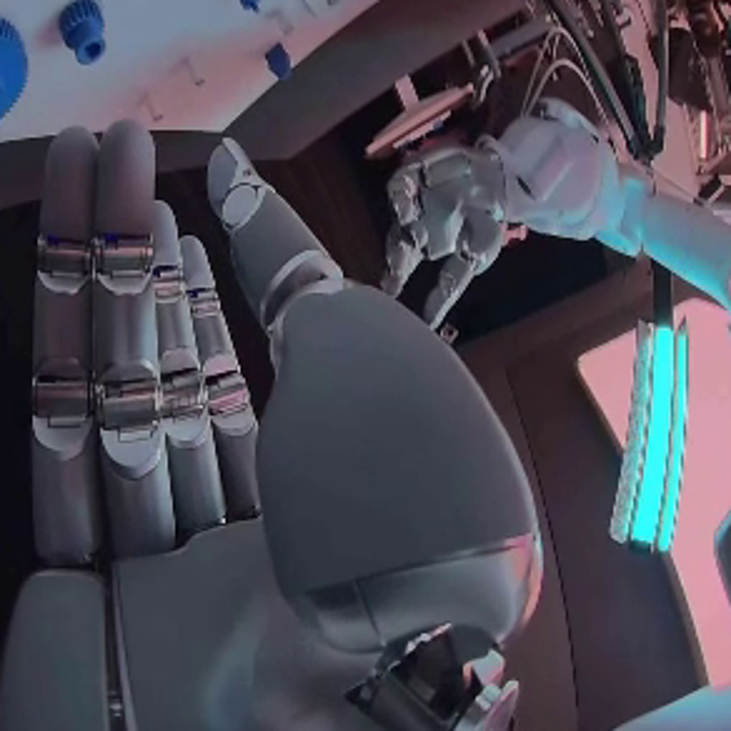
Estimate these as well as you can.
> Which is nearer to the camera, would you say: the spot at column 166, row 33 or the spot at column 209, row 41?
The spot at column 166, row 33
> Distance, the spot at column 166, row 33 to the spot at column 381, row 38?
316 mm
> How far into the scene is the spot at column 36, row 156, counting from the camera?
133 mm
